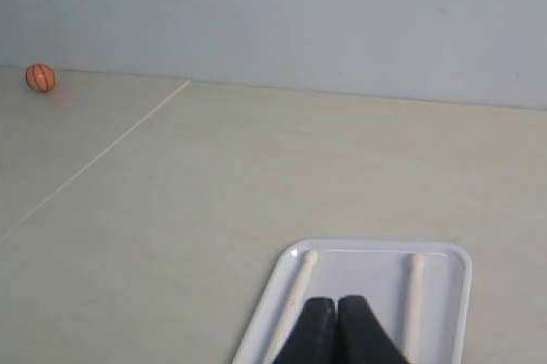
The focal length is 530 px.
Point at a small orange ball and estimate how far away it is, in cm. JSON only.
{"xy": [40, 77], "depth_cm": 110.3}
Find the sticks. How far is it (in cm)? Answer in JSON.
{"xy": [416, 295], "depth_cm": 47.1}
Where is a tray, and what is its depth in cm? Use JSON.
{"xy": [462, 276], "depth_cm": 47.4}
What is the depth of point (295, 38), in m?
0.745
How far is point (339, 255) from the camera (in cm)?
53.7
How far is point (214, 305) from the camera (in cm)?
53.8
